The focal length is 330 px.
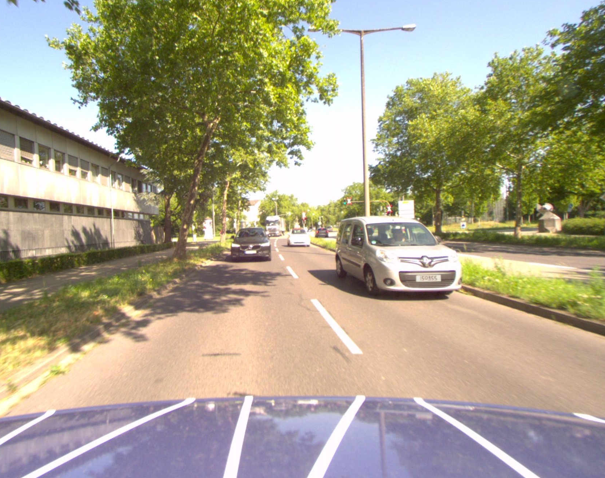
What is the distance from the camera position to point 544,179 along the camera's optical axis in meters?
29.1

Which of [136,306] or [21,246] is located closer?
[136,306]

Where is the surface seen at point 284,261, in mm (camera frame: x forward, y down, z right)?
(16086, 1083, -953)

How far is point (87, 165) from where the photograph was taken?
2308 cm

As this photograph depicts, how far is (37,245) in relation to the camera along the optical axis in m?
18.0

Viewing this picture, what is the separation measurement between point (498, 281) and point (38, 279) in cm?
1494

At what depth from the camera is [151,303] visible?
7118 millimetres

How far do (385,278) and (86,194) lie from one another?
23.7m

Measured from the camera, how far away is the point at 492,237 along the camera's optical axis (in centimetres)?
2981

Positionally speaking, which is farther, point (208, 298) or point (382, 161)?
point (382, 161)

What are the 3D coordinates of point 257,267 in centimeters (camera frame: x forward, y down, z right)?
(1383, 122, -197)

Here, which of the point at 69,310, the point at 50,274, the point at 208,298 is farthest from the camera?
the point at 50,274

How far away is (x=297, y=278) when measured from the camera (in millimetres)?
10798

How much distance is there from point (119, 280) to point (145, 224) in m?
27.9

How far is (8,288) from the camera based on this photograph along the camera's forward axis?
31.7ft

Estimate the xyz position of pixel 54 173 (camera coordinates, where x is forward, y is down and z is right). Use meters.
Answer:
(19.18, -4.24, -16.14)

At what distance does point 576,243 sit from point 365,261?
18373mm

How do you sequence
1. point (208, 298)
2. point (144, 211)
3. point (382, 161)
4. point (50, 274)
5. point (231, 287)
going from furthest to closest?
point (382, 161)
point (144, 211)
point (50, 274)
point (231, 287)
point (208, 298)

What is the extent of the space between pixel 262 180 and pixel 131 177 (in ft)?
49.5

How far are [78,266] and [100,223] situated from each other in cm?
1265

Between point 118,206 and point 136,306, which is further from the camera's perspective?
point 118,206

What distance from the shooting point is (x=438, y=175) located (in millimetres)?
35217

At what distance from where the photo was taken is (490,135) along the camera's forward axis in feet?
88.6
